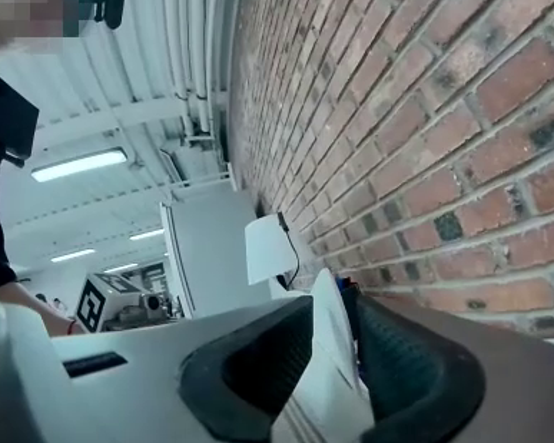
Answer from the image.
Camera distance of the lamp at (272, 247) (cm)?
62.5
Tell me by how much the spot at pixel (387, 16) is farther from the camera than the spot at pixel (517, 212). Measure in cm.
7.2
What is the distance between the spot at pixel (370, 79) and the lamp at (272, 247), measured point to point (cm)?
48.4
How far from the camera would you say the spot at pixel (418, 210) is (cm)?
30.2
